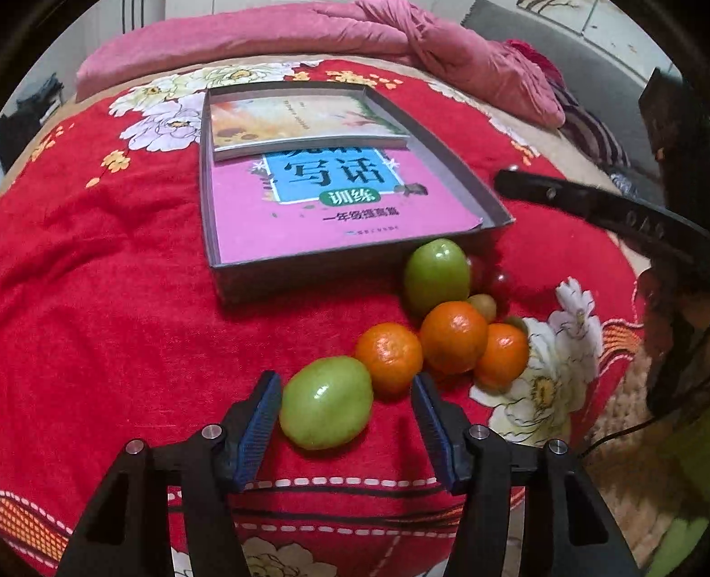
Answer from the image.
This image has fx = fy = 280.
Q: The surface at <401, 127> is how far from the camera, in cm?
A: Its depth is about 29.6cm.
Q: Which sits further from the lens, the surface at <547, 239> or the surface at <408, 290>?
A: The surface at <547, 239> is further away.
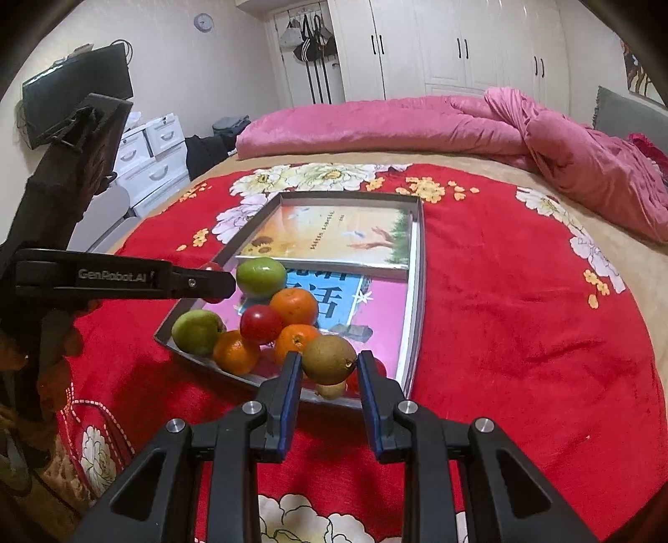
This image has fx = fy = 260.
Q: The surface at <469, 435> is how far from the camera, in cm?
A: Its depth is about 6.4cm.
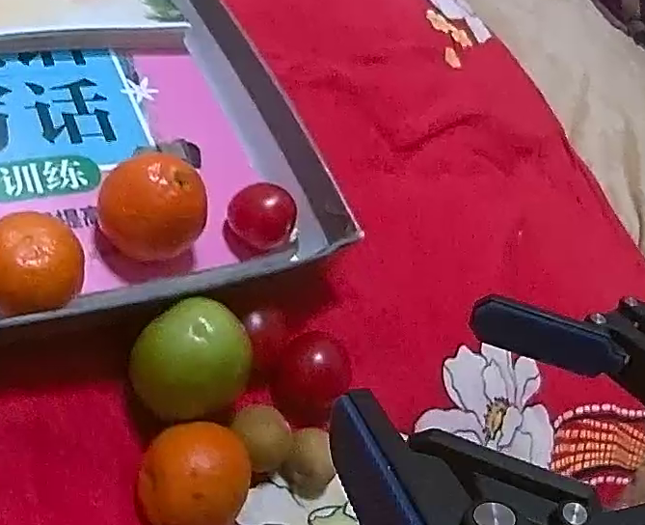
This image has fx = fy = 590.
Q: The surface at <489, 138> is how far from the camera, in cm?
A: Its depth is about 42.5cm.
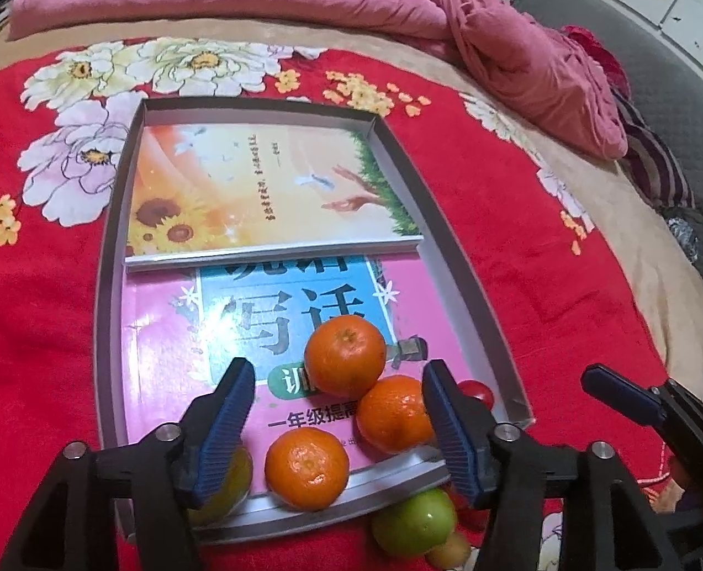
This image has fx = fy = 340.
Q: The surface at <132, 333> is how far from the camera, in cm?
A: Its depth is about 15.7cm.
